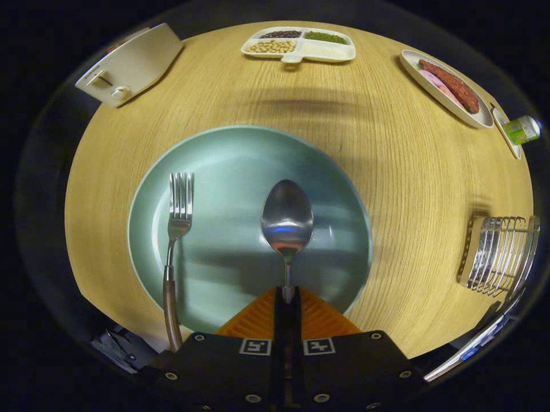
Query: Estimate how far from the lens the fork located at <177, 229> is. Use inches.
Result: 6.0 inches
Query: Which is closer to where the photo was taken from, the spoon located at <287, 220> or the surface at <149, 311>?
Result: the spoon located at <287, 220>
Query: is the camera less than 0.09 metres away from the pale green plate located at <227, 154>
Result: no
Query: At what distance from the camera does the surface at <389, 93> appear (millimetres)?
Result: 152 millimetres
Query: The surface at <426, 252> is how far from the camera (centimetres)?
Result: 13.9 centimetres
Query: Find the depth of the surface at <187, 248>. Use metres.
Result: 0.157 metres
